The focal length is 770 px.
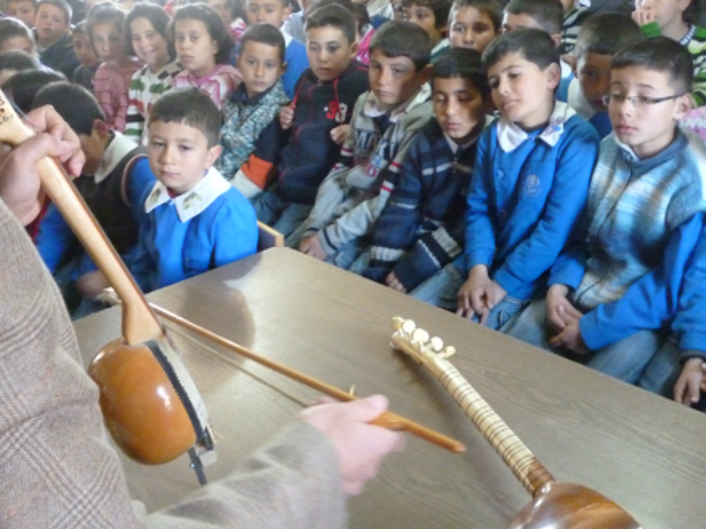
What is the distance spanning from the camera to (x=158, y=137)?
214cm

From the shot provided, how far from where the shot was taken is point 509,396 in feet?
3.56

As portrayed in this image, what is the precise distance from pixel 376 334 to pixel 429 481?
0.38 m

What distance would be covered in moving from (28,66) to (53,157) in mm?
2726

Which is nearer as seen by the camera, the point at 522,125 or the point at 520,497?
the point at 520,497

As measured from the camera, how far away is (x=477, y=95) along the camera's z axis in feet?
7.66

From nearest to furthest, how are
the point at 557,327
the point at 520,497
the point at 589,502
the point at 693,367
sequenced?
the point at 589,502 < the point at 520,497 < the point at 693,367 < the point at 557,327

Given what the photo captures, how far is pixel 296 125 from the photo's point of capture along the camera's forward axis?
10.2 feet

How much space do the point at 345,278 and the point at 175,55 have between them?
268 centimetres

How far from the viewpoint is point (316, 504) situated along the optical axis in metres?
0.71

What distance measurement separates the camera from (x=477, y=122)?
237 centimetres

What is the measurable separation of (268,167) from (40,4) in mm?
2777

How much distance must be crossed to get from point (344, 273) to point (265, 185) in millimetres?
1666

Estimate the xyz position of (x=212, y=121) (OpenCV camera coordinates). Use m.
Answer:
(-0.40, -0.41, 2.19)

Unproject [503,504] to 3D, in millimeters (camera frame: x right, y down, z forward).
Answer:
(176, 281, 901)

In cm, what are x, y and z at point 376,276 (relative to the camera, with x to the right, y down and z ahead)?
(7, 4, 245)

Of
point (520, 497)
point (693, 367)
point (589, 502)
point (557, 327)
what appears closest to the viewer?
point (589, 502)

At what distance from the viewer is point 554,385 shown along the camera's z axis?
3.61ft

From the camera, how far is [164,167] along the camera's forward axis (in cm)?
210

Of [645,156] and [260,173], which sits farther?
[260,173]

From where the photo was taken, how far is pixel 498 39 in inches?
86.4

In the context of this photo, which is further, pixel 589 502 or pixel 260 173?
pixel 260 173

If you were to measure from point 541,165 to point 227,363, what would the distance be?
1199mm
